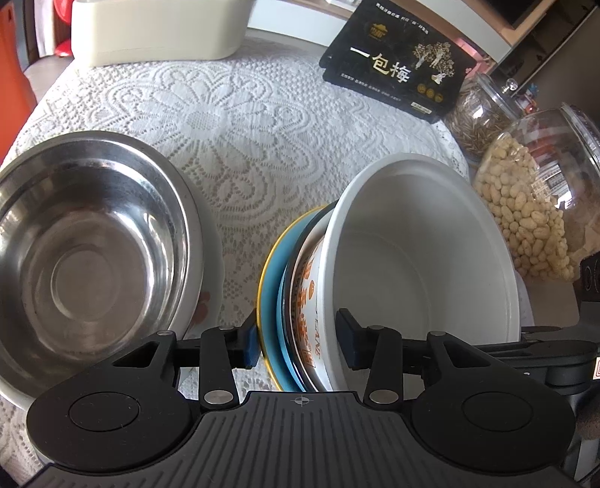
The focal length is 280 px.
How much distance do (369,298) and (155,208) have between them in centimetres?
14.6

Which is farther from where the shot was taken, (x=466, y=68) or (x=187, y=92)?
(x=466, y=68)

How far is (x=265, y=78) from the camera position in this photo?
327 mm

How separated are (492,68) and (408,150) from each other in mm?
2042

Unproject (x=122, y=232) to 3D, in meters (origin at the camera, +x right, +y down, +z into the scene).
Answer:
(-0.130, -0.011, 0.174)

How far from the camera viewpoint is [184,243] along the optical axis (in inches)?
5.62

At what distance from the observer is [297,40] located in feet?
4.25

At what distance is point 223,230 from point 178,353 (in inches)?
5.54

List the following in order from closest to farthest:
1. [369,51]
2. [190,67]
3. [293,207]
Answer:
[293,207] → [190,67] → [369,51]

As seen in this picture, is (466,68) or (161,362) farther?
(466,68)

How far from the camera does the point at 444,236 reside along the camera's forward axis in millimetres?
161

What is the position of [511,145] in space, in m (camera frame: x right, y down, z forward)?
(0.315, -0.153, 0.311)

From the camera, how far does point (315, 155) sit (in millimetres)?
292

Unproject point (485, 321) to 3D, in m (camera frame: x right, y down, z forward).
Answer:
(0.117, 0.047, 0.146)

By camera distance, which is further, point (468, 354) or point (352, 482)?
point (468, 354)

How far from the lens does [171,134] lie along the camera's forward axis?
23.6 cm

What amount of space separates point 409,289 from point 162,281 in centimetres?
16.4

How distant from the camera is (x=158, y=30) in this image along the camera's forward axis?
22.7cm

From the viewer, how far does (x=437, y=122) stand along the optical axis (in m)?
0.45

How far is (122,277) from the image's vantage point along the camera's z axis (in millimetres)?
164

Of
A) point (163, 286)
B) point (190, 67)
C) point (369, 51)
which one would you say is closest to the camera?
point (163, 286)

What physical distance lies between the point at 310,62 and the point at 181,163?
30.9cm

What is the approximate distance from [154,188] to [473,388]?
18.4cm
